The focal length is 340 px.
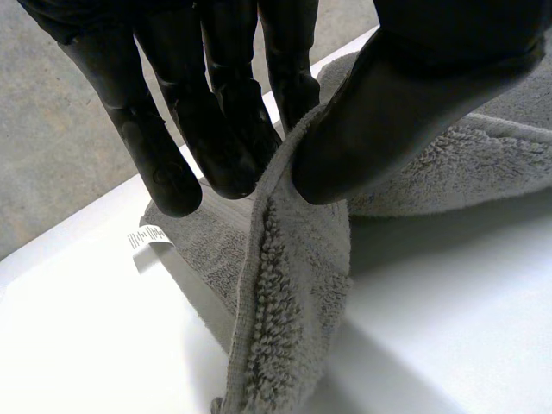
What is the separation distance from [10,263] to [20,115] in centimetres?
24.7

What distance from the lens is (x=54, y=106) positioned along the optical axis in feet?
1.89

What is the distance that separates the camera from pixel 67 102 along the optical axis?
22.88 inches

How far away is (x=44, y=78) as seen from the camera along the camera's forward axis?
21.91 inches

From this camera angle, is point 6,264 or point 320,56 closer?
point 6,264

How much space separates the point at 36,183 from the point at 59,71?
0.649ft

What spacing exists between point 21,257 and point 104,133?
0.26 metres

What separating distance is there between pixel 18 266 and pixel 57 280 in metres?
0.18

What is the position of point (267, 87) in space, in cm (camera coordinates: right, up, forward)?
(-2.0, 27.1, 74.8)

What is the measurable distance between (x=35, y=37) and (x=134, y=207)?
1.033ft

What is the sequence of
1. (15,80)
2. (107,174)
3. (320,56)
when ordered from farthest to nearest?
(320,56) → (107,174) → (15,80)

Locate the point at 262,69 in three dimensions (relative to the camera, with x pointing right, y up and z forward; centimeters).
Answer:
(-3.1, 30.4, 73.1)

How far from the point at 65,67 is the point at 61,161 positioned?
0.16 metres

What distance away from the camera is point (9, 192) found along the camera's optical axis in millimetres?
578

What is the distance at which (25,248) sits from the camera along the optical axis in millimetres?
589

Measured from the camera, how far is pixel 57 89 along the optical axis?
0.57 meters

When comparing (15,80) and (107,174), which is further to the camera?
(107,174)

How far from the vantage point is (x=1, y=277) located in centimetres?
52.5

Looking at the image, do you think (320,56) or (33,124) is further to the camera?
(320,56)

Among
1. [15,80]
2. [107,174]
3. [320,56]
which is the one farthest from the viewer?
[320,56]

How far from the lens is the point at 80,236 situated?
1.717 feet

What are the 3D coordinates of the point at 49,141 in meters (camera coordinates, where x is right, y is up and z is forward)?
(-0.396, 0.120, 0.584)

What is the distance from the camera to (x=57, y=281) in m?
0.41
